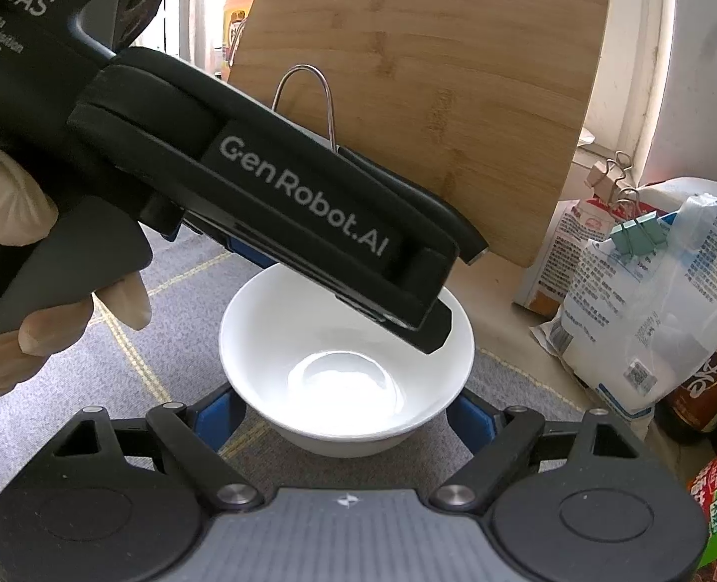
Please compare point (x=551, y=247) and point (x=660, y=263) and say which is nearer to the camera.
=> Point (x=660, y=263)
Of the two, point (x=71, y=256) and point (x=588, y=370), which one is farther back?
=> Point (x=588, y=370)
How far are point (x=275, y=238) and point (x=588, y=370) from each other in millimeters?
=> Roughly 217 mm
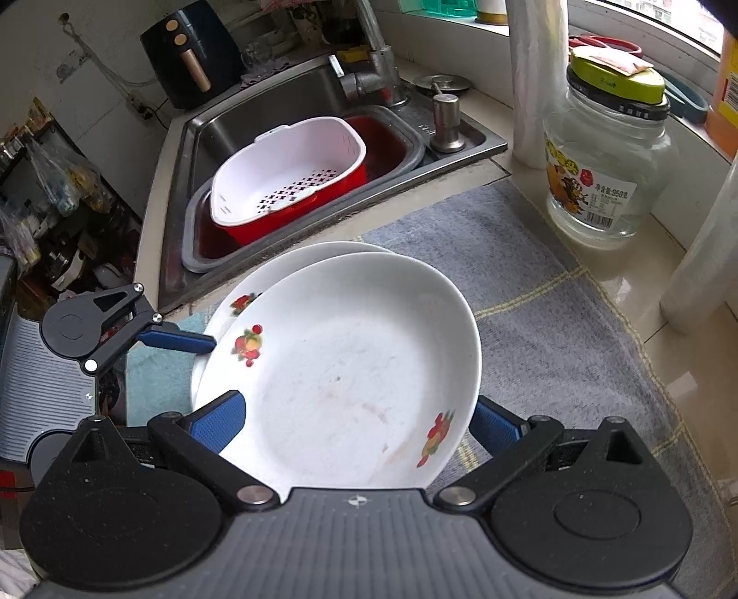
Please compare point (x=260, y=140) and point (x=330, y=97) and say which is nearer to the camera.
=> Point (x=260, y=140)
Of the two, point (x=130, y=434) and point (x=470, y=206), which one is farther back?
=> Point (x=470, y=206)
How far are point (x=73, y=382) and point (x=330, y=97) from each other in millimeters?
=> Roughly 812 mm
